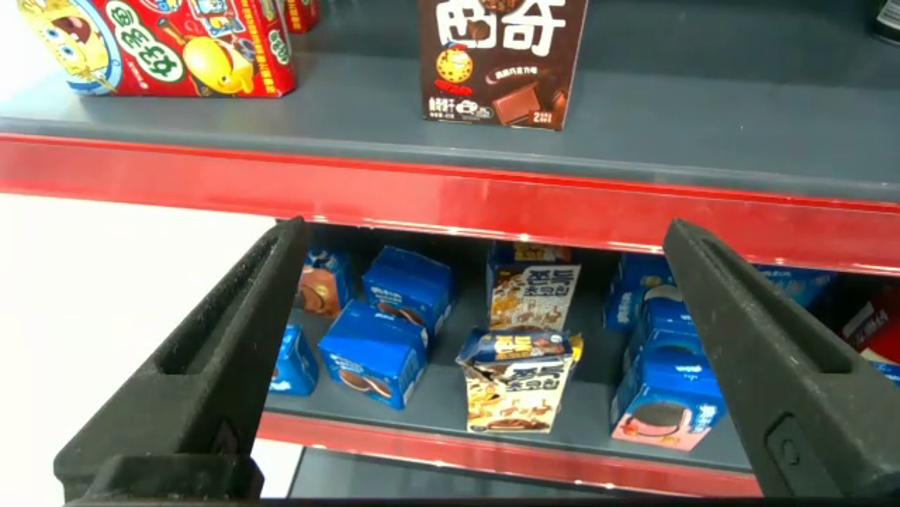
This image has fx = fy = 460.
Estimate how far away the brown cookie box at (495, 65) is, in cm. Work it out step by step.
Actual size: about 8.6 cm
Endpoints: (421, 65), (575, 65)
Apparent size = 575 - 421 = 154 px
Distance from the camera = focal length * actual size / apparent size = 460 * 8.6 / 154 = 25.7 cm
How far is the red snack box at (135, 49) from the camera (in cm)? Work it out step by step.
Actual size: about 14.8 cm
Endpoints: (48, 49), (290, 49)
Apparent size = 290 - 48 = 242 px
Distance from the camera = focal length * actual size / apparent size = 460 * 14.8 / 242 = 28.1 cm
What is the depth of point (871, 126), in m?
0.29
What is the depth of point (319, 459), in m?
0.90
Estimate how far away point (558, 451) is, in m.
0.54
